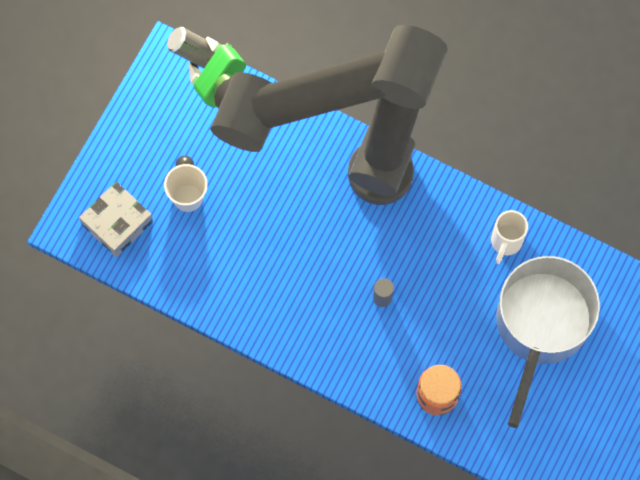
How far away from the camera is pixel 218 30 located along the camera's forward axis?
5.255 m

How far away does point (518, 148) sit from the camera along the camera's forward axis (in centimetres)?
517.2

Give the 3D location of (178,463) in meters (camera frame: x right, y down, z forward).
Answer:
(-0.340, 0.537, 4.937)

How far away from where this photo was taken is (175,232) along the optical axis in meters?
4.279

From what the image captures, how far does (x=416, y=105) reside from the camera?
12.126 feet

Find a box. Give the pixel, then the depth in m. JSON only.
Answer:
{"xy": [116, 219], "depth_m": 4.228}

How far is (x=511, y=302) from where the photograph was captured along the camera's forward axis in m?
4.239

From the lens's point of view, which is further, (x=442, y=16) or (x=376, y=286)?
(x=442, y=16)

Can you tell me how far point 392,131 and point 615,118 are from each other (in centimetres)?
141.3

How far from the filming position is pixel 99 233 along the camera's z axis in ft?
13.844

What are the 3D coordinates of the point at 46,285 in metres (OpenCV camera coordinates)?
(-0.674, 0.112, 5.060)

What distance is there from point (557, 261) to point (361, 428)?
976 mm

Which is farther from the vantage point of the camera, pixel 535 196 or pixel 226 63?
pixel 535 196

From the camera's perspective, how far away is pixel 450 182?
4316 millimetres

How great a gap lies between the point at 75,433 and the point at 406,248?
1122mm

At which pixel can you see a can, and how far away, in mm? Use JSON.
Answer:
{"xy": [190, 47], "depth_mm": 3993}

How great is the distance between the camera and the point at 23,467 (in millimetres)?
4733

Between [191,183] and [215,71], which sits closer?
[215,71]

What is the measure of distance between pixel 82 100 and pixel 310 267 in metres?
1.177
